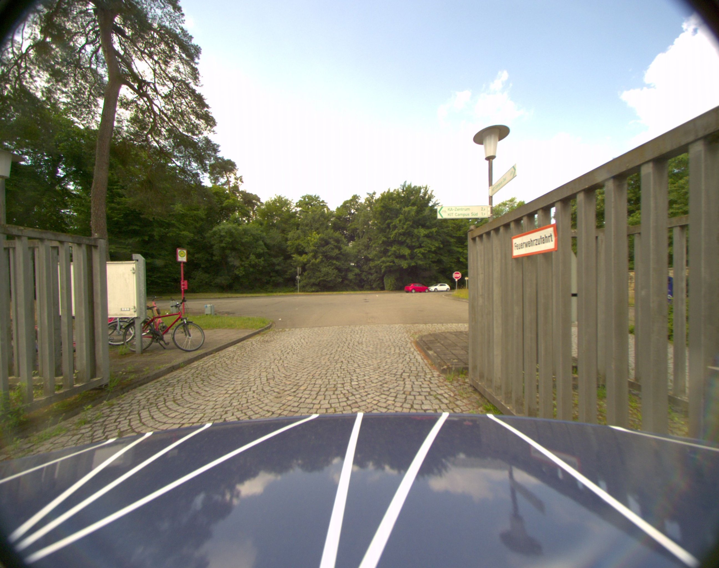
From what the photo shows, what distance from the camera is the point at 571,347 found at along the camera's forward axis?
1770mm

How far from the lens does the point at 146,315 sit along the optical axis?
5.84 metres

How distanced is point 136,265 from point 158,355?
7.15 ft

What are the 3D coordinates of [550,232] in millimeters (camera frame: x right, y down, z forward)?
(1479, -420, 1969)

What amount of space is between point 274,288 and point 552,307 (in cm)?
4692

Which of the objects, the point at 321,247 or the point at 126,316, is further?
the point at 321,247

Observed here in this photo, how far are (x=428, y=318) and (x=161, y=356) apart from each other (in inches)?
383

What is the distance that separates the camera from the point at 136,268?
5472 mm

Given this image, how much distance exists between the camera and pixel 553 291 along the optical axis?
1942 mm

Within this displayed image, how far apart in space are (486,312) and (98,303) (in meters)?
5.32

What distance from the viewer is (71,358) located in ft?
11.1

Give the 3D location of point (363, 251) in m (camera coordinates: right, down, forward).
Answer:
(0.44, -6.55, 47.35)

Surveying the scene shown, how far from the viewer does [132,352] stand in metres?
5.66

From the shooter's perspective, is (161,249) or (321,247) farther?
(321,247)

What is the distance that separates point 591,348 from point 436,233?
145 ft

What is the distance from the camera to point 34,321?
2.96 meters

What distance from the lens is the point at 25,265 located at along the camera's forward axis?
3.56 m

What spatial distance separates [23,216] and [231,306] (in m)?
25.2

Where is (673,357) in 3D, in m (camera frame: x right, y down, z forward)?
(1.46, 0.33, 1.18)

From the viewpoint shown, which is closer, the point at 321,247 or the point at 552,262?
the point at 552,262

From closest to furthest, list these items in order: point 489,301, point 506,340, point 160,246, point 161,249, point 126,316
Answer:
point 506,340 → point 489,301 → point 126,316 → point 160,246 → point 161,249

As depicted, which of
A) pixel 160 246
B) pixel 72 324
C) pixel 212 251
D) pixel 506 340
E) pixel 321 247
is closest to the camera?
pixel 506 340

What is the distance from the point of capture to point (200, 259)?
37.2m
